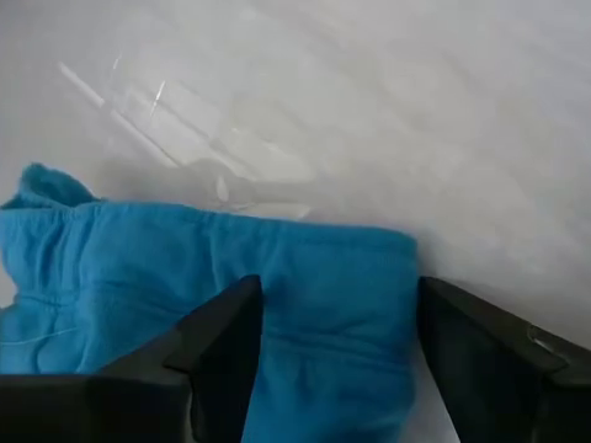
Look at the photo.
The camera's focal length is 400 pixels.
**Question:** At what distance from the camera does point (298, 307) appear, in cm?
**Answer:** 11.2 cm

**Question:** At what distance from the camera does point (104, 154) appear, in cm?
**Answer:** 21.5 cm

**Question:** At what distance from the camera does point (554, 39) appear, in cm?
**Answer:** 9.6 cm

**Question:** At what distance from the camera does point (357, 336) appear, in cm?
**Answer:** 10.6 cm

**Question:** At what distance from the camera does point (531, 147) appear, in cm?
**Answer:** 9.6 cm

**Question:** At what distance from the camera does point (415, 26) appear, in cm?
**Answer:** 11.8 cm

